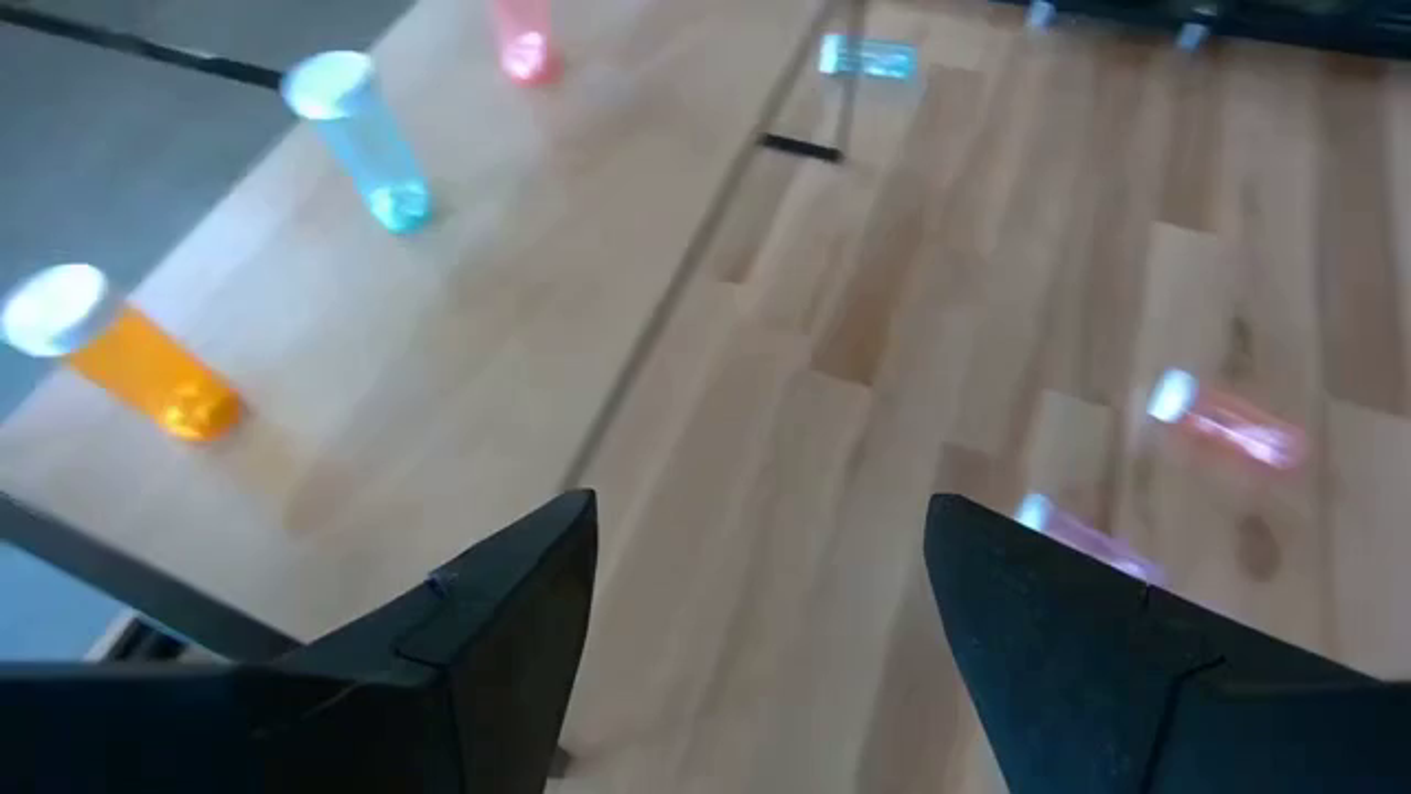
Width-wise, the white cap seen at [325, 87] comes in at 3.0 cm.
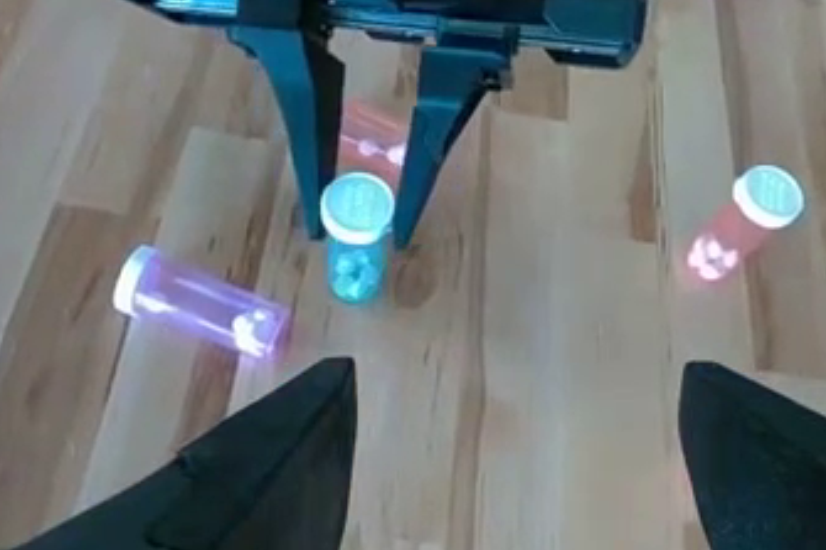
Width-wise, the cap seen at [361, 201] comes in at 2.6 cm.
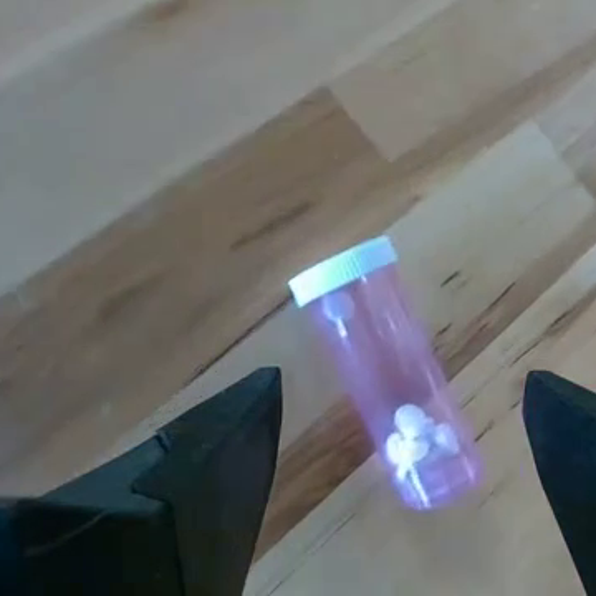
Width-wise, the magenta bottle comes in at 2.5 cm.
